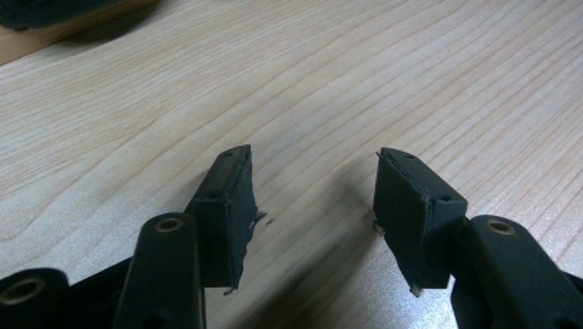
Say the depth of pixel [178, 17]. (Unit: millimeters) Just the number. 144
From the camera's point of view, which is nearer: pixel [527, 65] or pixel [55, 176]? pixel [55, 176]
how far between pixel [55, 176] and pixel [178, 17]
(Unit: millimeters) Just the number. 87
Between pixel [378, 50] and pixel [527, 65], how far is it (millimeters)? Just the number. 70
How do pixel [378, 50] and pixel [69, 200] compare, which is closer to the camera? pixel [69, 200]
